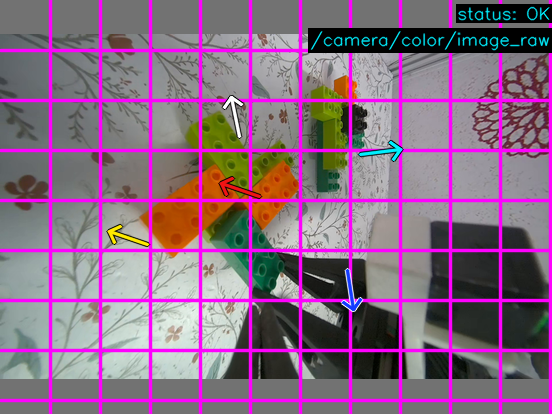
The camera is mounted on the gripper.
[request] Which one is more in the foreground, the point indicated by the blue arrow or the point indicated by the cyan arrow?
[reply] The point indicated by the blue arrow
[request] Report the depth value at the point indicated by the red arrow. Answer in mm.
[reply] 146 millimeters
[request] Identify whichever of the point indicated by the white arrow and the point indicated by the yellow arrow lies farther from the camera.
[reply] The point indicated by the white arrow
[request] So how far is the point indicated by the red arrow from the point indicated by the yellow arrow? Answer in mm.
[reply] 79 millimeters
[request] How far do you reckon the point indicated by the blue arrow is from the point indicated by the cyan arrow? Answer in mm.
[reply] 645 millimeters
